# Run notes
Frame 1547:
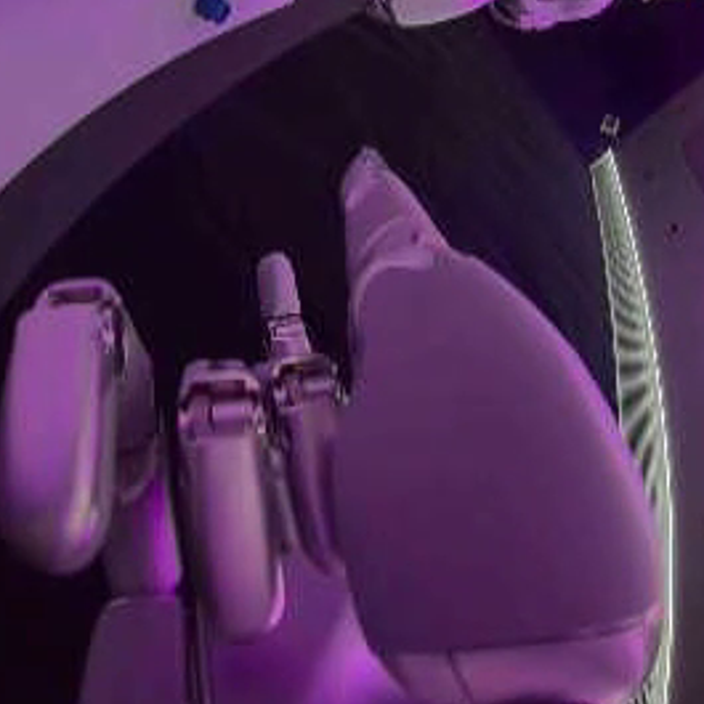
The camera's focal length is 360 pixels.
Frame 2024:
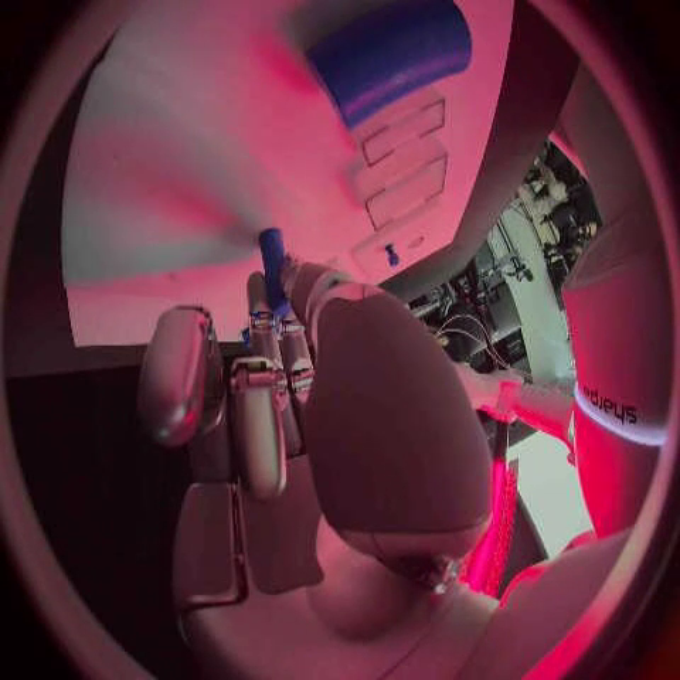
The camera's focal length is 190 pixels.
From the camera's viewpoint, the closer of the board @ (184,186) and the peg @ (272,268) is the board.
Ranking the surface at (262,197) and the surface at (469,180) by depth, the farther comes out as the surface at (469,180).
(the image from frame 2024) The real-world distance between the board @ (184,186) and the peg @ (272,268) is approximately 7 cm.
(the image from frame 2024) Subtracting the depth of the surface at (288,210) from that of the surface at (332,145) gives -3 cm.
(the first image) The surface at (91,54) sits 15 cm from the camera.
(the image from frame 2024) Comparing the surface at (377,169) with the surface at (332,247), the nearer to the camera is the surface at (377,169).
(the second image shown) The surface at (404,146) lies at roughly 9 cm from the camera.
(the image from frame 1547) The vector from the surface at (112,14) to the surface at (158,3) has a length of 4 cm.
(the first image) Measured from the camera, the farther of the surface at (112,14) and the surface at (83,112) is the surface at (83,112).
